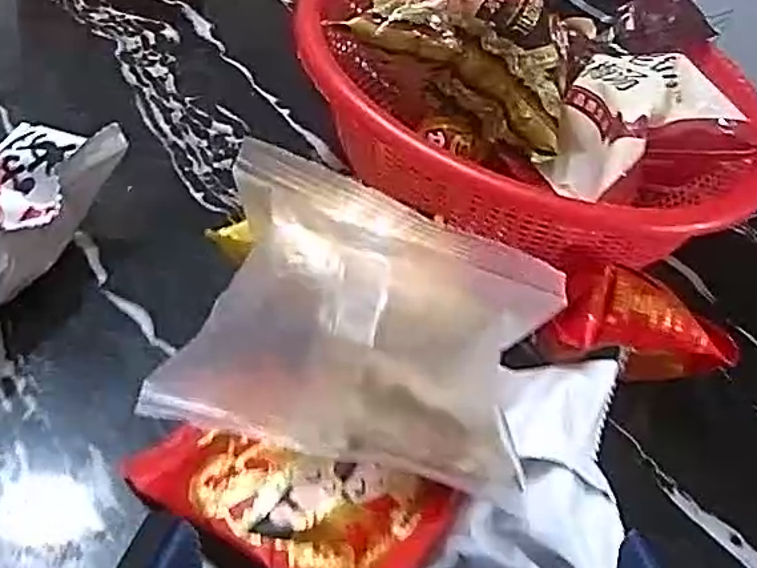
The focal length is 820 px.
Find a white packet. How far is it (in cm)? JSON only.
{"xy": [551, 484], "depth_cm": 20.0}
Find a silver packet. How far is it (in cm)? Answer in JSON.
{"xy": [0, 217], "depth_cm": 21.1}
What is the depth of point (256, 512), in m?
0.181
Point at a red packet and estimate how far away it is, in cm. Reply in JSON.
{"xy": [310, 511], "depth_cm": 18.0}
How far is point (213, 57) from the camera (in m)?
0.327
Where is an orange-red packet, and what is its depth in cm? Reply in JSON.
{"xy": [640, 323], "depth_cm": 23.2}
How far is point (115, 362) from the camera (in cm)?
22.1
